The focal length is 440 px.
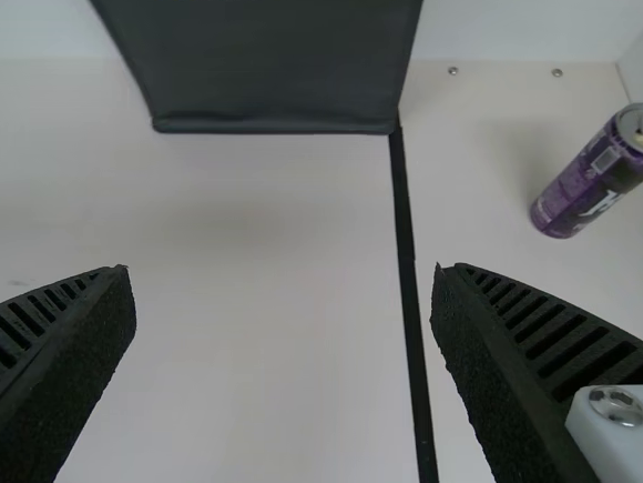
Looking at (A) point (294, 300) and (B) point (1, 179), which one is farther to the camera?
(B) point (1, 179)

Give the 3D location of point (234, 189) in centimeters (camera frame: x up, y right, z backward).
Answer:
(6.0, -10.0, -49.9)

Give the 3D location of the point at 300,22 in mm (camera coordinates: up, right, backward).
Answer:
(199, -19, -397)

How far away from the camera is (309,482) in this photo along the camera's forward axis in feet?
1.232

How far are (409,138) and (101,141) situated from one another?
0.375 metres

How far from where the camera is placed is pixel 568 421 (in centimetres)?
6.4

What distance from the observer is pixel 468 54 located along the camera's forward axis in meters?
0.585

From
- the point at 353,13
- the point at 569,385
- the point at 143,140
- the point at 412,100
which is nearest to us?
the point at 569,385

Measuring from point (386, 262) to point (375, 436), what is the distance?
17.2cm

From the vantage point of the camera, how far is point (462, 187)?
50.7 centimetres

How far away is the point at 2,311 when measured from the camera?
0.086m

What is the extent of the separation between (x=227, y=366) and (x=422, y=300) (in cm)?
20.6

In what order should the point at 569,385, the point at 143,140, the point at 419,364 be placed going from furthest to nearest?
the point at 143,140 > the point at 419,364 > the point at 569,385

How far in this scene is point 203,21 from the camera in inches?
15.41

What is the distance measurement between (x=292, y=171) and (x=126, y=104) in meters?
0.234

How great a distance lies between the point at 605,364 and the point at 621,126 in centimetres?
36.4

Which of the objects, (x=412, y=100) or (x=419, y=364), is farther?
(x=412, y=100)

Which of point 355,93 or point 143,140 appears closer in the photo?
point 355,93

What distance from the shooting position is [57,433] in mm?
76

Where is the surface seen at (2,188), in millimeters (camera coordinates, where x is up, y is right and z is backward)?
(62, -369, -494)

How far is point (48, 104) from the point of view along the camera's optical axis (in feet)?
1.790

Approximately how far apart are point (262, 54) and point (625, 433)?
1.442 feet

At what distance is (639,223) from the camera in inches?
19.35
